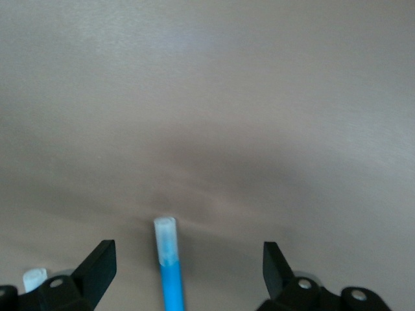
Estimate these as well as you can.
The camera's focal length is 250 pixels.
(1) If I wanted my jaws lined up with the blue marker at [169, 275], how far would I slide sideways?
[A] 2cm to the right
[B] 2cm to the left
Solution: B
(2) How much more forward travel do the fingers need to be level with the blue marker at [169, 275]?
[A] 2cm
[B] 3cm
Solution: B
(3) wrist view, how much up or down to line the jaws with the blue marker at [169, 275]?
[A] 4cm up
[B] 4cm down
Solution: B
